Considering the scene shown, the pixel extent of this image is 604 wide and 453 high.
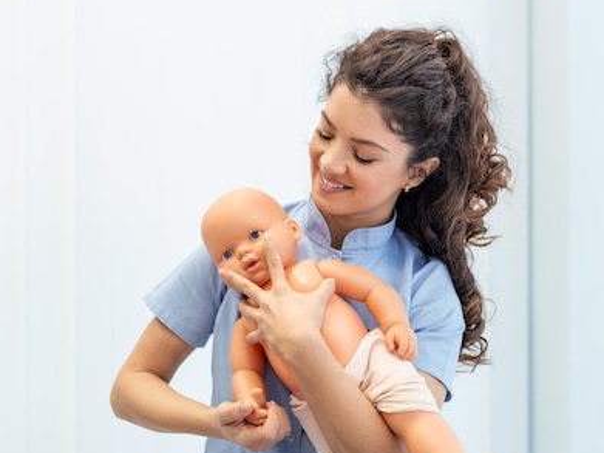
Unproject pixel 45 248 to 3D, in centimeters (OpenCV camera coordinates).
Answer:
(-74, 6, 292)

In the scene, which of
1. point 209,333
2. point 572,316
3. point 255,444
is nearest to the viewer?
point 255,444

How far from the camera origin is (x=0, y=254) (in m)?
2.91

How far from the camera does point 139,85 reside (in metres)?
2.95

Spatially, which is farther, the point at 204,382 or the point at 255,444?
the point at 204,382

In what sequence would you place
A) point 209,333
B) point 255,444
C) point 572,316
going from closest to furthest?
point 255,444, point 209,333, point 572,316

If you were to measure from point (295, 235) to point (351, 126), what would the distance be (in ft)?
0.62

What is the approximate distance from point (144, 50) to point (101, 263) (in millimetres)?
631

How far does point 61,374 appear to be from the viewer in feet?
9.56

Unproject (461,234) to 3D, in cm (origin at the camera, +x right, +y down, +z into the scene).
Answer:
(26, 1, 164)

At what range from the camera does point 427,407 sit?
1.40 meters

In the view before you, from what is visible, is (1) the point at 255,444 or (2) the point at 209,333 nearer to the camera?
(1) the point at 255,444

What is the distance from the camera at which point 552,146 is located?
285 centimetres

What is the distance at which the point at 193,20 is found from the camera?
2960 millimetres

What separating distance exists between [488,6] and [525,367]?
109cm

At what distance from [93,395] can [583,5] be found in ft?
5.77

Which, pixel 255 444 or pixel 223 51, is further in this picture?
pixel 223 51

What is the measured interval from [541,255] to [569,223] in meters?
0.23

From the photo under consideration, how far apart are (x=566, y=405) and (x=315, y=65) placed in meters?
1.21

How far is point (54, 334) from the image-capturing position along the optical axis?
9.56 ft

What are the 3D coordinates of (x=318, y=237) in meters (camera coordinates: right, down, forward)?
(0.03, 0.02, 1.62)

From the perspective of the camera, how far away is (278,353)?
138 centimetres

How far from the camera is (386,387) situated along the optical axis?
4.61 feet
